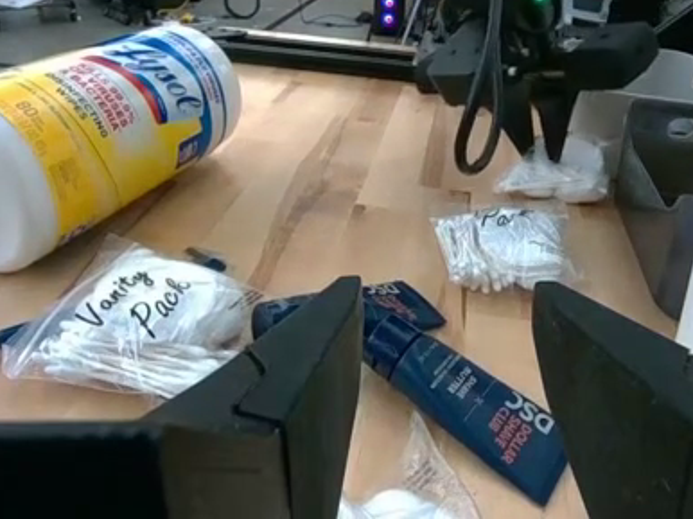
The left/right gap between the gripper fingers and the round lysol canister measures 19.6 cm to the left.
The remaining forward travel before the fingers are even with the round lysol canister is 21.3 cm.
